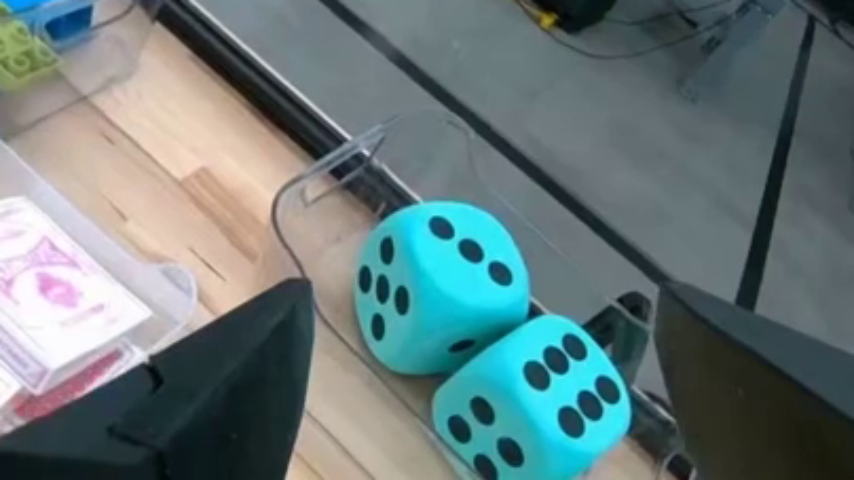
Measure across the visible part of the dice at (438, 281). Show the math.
Physical size ≈ 10.6 cm
Opposite edges: (363, 333), (508, 233)
Apparent size = √((508 - 363)² + (333 - 233)²) = 176 px
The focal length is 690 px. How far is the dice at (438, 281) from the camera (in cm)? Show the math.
Distance = focal length · physical size / apparent size = 690 · 10.6 / 176 = 41.6 cm
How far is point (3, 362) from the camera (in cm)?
28.3
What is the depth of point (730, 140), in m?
2.942
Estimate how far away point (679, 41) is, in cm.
334.2
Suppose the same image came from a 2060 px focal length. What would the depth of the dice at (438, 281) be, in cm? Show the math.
Distance = focal length · physical size / apparent size = 2060 · 10.6 / 176 = 124.1 cm
